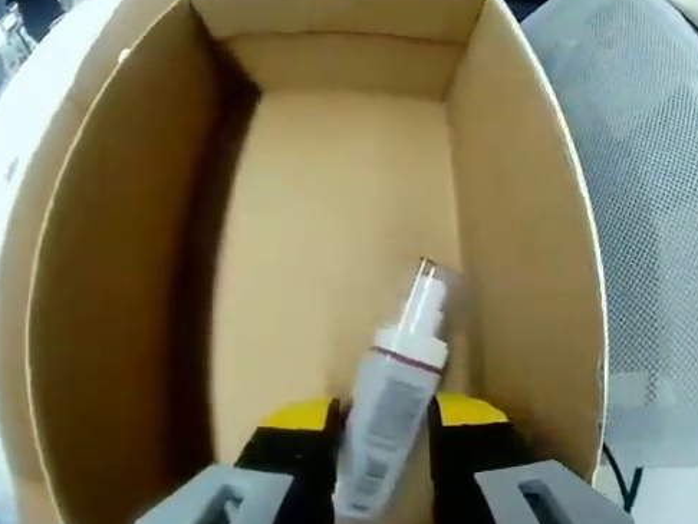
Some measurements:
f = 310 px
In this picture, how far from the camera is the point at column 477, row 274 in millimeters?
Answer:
127 millimetres.
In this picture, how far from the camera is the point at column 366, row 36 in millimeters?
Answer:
132 millimetres.
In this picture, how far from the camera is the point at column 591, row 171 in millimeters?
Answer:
201 millimetres.
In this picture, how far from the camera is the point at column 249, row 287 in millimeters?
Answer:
139 millimetres.
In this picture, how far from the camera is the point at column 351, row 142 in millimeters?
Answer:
163 millimetres.
